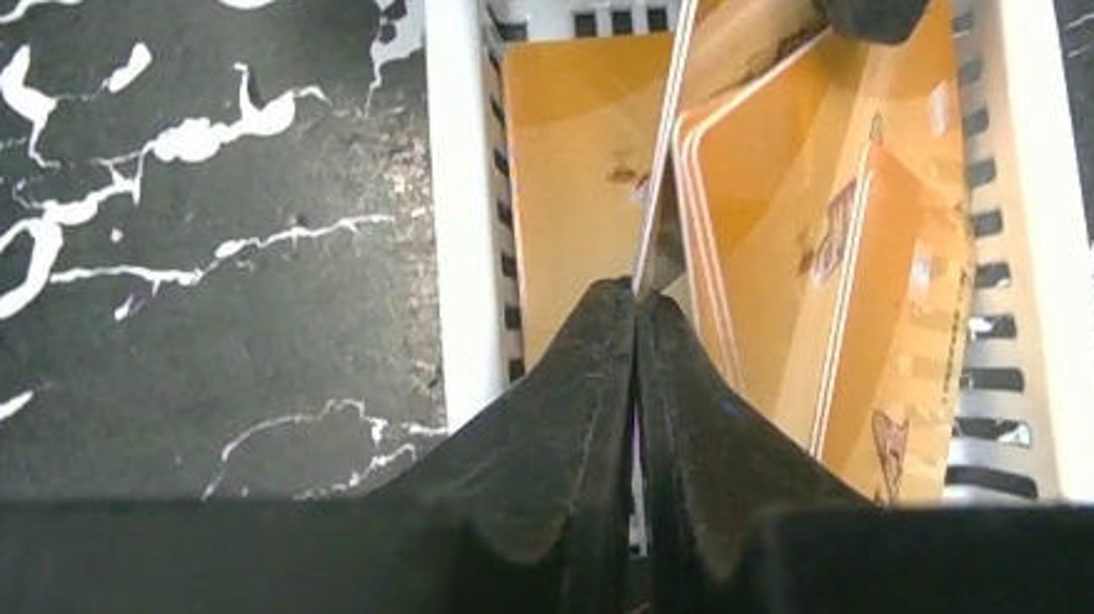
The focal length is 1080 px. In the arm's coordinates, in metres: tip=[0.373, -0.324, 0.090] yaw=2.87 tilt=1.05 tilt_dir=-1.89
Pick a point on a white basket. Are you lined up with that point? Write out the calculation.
White basket: pixel (1032, 408)
Where the gripper would land, going straight down: (607, 332)
Error right in the image ≈ 0.073 m
Error up in the image ≈ -0.013 m
Image right, in the arm's axes = (cos(yaw), sin(yaw)) = (cos(2.87), sin(2.87)) = (-0.963, 0.268)
Image up, in the arm's axes = (-sin(yaw), cos(yaw)) = (-0.268, -0.963)
Move = error right × image right + error up × image up = 0.073 × (-0.963, 0.268) + (-0.013) × (-0.268, -0.963) = (-0.067, 0.032) m
Target = tip + move = (0.373, -0.324) + (-0.067, 0.032) = (0.306, -0.292) m
Distance to move = √((-0.067)² + 0.032²) = 0.074 m
Lined up (within 0.02 m)? 0.074 ≥ 0.02, so no
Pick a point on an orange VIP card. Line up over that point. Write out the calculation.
Orange VIP card: pixel (585, 83)
Where the gripper would land, going straight down: (607, 332)
Error right in the image ≈ -0.006 m
Error up in the image ≈ 0.046 m
Image right, in the arm's axes = (cos(yaw), sin(yaw)) = (cos(2.87), sin(2.87)) = (-0.963, 0.268)
Image up, in the arm's axes = (-sin(yaw), cos(yaw)) = (-0.268, -0.963)
Move = error right × image right + error up × image up = -0.006 × (-0.963, 0.268) + 0.046 × (-0.268, -0.963) = (-0.007, -0.046) m
Target = tip + move = (0.373, -0.324) + (-0.007, -0.046) = (0.366, -0.370) m
Distance to move = √((-0.007)² + (-0.046)²) = 0.047 m
Lined up to begin with (within 0.02 m)? 0.047 ≥ 0.02, so no
